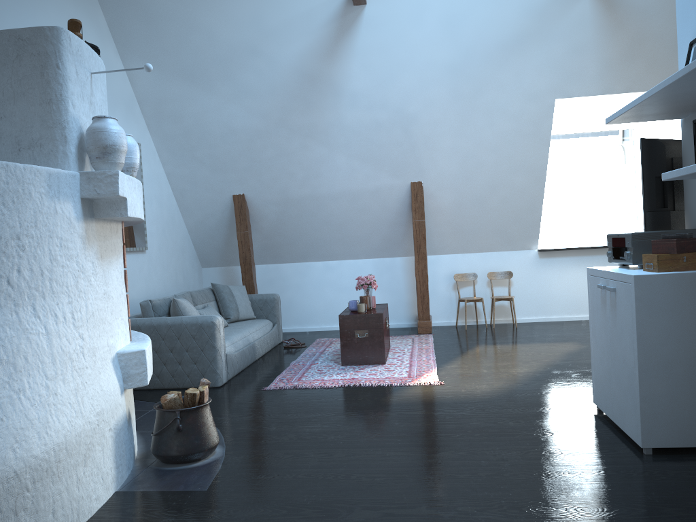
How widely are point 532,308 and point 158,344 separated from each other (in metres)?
4.90

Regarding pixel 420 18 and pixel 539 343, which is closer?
pixel 420 18

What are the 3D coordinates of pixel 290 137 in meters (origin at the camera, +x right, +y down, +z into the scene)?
(-0.66, -1.42, 6.95)

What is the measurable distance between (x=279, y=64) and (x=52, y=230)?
13.6ft

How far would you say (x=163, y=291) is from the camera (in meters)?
7.15

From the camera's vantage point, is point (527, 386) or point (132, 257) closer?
point (527, 386)

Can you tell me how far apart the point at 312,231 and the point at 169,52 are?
2.77 m

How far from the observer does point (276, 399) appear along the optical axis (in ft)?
15.3

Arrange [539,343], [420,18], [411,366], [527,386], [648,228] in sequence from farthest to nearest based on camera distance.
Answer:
[539,343], [420,18], [411,366], [527,386], [648,228]

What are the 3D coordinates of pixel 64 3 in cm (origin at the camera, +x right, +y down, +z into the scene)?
(-255, -232, 542)

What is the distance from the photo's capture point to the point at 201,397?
3446 millimetres

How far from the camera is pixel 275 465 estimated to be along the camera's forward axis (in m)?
3.22

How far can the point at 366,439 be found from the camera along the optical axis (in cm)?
357

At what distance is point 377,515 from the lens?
8.41 ft

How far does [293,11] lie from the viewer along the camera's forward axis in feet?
19.6

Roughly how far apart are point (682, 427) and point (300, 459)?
1.98 m

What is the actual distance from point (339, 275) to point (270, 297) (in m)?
1.26

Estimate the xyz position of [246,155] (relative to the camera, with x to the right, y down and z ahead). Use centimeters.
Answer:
(-120, -125, 714)

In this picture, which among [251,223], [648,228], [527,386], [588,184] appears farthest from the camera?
[588,184]

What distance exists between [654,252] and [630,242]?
0.26 m

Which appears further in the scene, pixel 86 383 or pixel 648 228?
pixel 648 228

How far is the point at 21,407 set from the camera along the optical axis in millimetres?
2386

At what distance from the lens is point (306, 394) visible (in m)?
4.74
